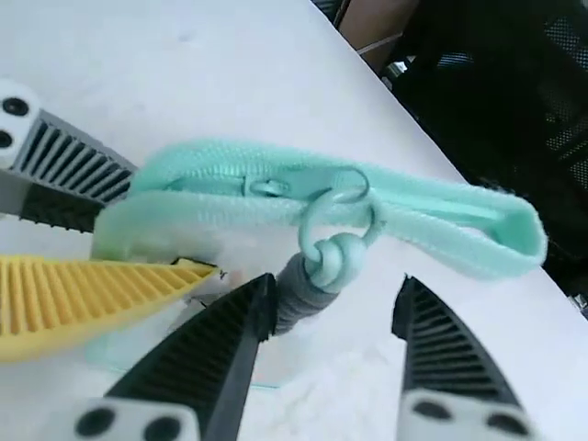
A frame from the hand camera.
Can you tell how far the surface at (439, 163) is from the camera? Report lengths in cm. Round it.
approx. 51 cm
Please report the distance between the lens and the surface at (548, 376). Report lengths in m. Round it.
approx. 0.41 m
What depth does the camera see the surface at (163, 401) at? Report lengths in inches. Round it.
approx. 3 in
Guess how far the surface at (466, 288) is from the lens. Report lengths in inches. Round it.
approx. 17 in
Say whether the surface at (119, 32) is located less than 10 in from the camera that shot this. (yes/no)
no
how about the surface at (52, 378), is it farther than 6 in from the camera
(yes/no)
yes
